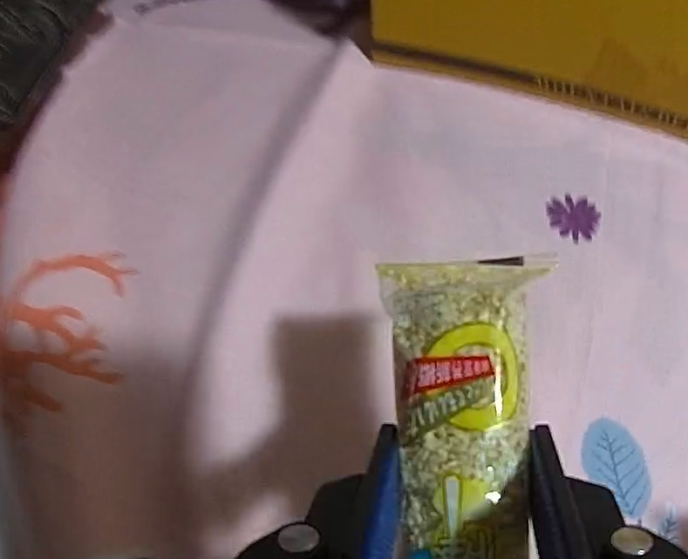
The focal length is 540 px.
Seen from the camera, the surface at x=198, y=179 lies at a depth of 25.6 cm.
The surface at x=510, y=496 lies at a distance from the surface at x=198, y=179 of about 21.1 cm.
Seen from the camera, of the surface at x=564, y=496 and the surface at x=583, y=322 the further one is the surface at x=583, y=322.
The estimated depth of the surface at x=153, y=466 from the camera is 19.8 cm.
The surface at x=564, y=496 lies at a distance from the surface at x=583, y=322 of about 14.2 cm.
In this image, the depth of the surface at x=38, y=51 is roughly 22.6 cm.
